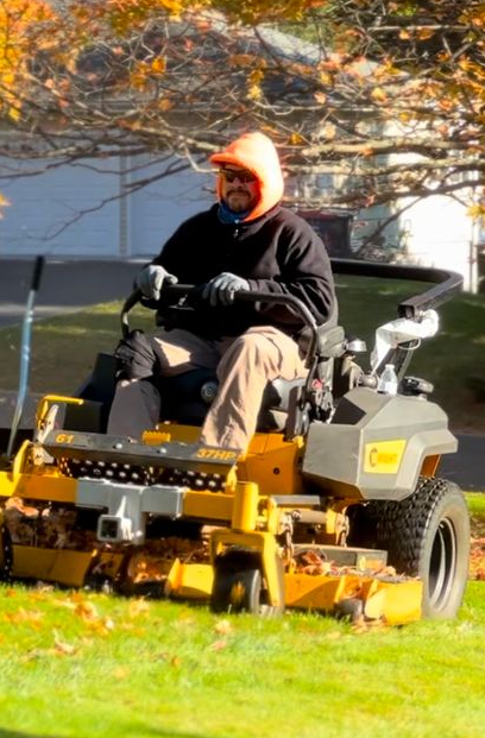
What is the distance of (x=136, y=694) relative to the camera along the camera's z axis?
13.2m

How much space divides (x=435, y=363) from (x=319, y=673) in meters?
40.6

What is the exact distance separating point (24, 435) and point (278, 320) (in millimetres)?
1456

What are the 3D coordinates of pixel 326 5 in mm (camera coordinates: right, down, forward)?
(631, -2741, 29220)

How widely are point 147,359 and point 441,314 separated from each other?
138 feet

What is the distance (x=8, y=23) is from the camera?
1203 inches

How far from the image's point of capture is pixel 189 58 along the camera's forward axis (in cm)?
3199

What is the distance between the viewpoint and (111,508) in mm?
17189

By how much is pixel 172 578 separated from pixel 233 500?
758mm

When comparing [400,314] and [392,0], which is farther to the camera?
[392,0]

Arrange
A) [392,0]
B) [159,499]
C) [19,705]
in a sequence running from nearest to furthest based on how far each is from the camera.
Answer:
1. [19,705]
2. [159,499]
3. [392,0]

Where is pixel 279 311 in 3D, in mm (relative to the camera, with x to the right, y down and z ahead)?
(178, -272, 18449)

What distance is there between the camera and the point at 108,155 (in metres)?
30.7

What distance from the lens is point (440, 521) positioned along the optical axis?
774 inches

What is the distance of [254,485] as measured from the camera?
16777mm

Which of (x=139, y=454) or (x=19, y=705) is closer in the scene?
(x=19, y=705)

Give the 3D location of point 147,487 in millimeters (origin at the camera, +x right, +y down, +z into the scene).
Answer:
(-420, 529, 17193)

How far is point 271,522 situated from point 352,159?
14.0 meters

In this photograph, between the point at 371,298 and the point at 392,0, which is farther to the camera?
the point at 371,298

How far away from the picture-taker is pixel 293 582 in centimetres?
1760

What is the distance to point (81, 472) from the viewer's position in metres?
18.2

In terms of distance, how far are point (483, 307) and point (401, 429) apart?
43.1 metres

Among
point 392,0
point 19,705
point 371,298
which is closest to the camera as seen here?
point 19,705
